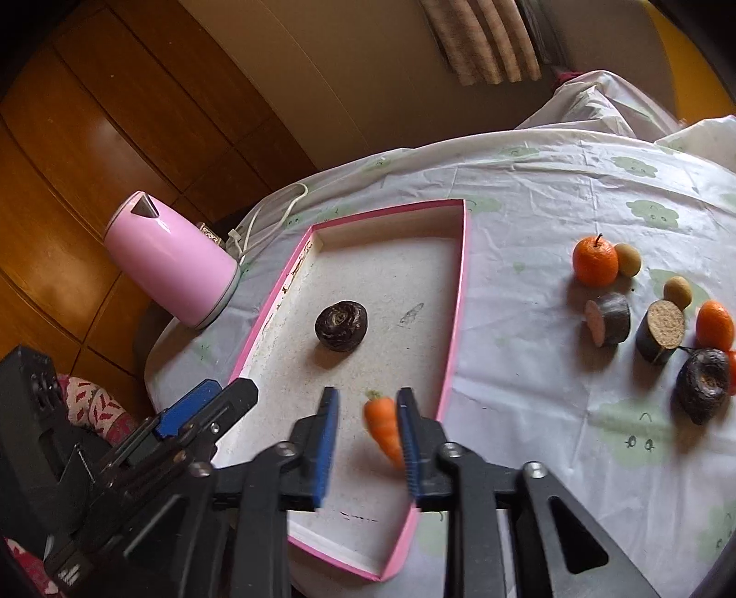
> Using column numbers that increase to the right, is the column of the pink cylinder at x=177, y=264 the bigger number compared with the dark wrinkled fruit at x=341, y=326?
No.
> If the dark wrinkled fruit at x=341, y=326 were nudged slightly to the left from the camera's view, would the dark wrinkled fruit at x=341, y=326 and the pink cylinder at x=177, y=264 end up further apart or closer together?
Closer together.
